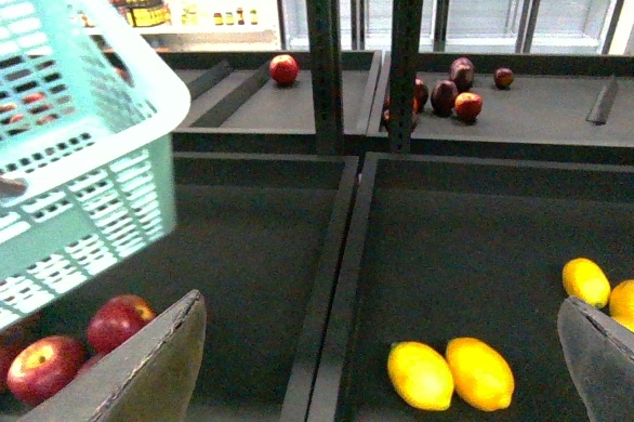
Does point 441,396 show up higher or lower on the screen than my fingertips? Lower.
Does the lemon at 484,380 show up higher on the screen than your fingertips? No.
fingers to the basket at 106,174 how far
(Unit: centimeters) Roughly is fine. 31cm.
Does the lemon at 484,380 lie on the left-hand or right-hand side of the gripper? Right.
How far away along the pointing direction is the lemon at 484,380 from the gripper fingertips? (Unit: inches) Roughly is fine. 10in.
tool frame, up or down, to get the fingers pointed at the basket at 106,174 Down.
